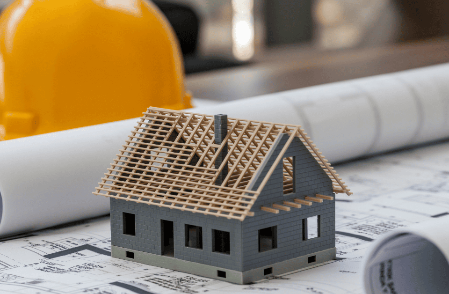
Query: What distance separates the house foundation near [225, 271] from the camera (cm)?
Result: Roughly 61.9 centimetres.
Query: what is distance of the chimney near [218, 141] to the camera
Measure in cm.
Result: Roughly 64.4 centimetres.
Query: At what distance from the camera does the house model near [220, 197] appear (cm)?
Result: Roughly 60.8 centimetres.
Query: Is the roof framing near [190, 163] farther from the camera than the point at [414, 199], or is it the other way around?
Result: The point at [414, 199].
Query: Which one's further back, the point at [125, 236] or the point at [409, 247]?
Result: The point at [125, 236].
